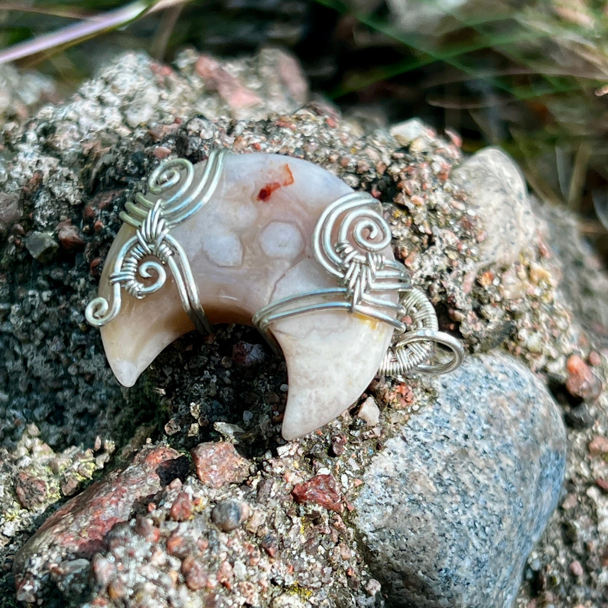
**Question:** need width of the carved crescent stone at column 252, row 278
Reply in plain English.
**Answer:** 3.8 cm wide.

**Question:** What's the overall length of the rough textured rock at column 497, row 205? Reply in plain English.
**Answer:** About 1.8 cm, I think.

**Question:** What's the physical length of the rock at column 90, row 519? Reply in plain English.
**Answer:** I make the rock at column 90, row 519 about 2.5 cm.

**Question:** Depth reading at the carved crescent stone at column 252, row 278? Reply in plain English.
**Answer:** I'd say 13.0 cm.

